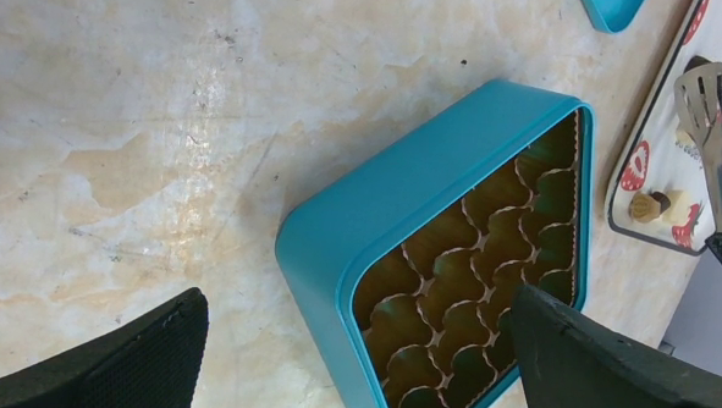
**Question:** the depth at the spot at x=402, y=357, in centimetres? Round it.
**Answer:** 29 centimetres

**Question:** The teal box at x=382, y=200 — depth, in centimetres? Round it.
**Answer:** 25 centimetres

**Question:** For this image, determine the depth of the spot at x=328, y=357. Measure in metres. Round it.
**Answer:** 0.30 metres

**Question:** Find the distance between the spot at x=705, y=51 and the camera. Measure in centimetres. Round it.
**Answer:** 49 centimetres

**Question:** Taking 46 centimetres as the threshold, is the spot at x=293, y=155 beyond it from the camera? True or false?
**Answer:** false

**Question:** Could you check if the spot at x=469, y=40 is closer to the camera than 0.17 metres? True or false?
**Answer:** false

